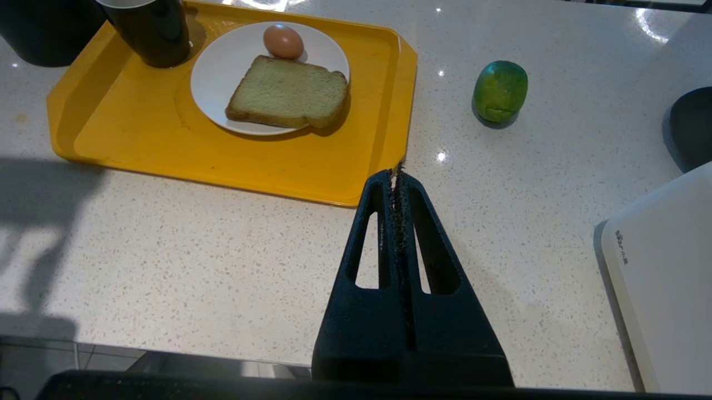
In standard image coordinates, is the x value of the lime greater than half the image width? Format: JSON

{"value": "yes"}

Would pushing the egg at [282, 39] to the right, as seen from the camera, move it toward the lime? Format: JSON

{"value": "yes"}

